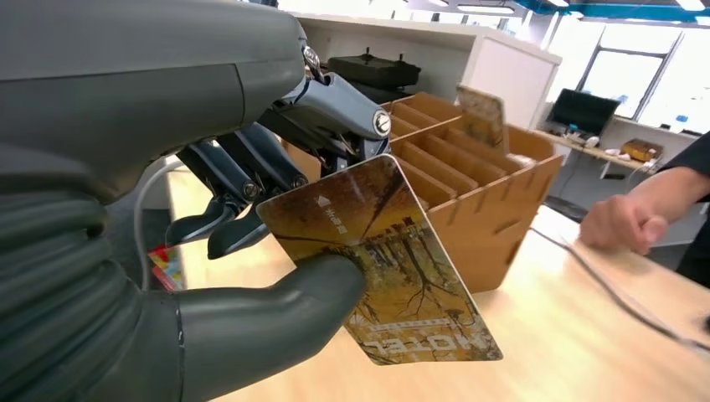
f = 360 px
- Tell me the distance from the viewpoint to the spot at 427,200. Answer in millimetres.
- 285 millimetres
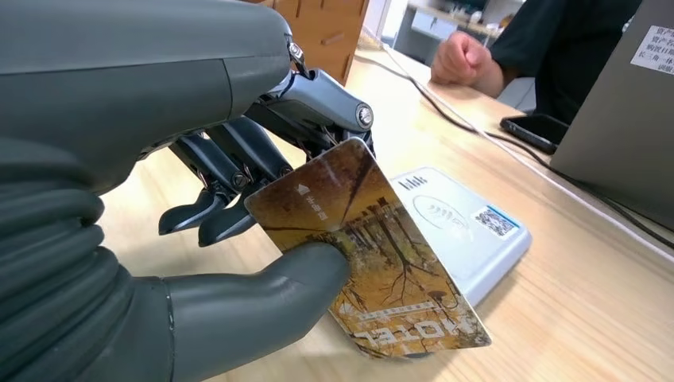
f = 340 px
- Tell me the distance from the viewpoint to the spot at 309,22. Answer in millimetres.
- 293 millimetres
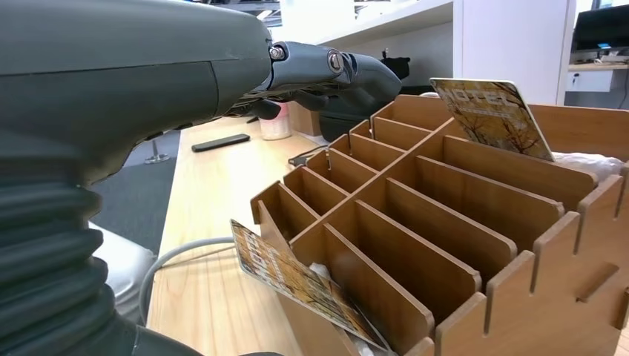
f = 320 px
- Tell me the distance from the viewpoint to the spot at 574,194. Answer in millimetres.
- 139 millimetres
